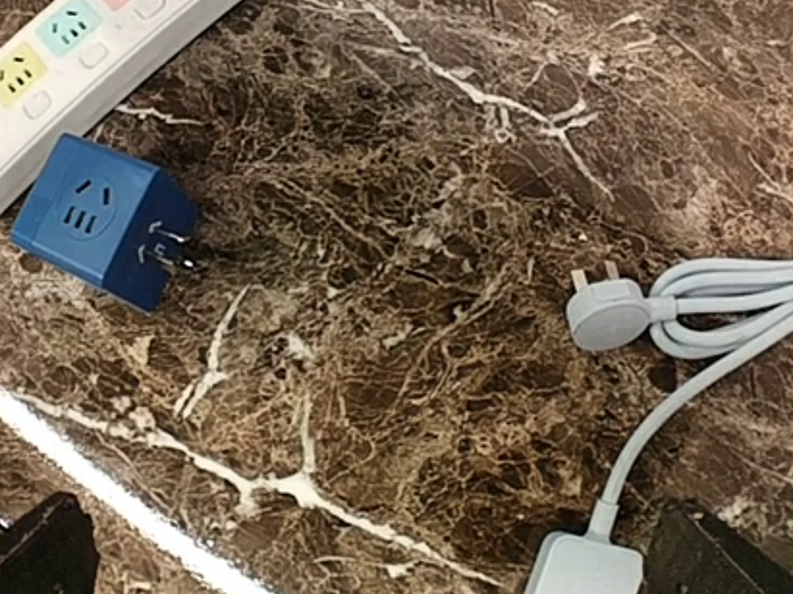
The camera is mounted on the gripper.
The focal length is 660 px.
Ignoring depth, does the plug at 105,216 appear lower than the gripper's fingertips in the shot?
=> no
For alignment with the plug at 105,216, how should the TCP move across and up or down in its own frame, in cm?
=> left 11.6; down 3.3
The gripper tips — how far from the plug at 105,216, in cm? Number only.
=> 21.7
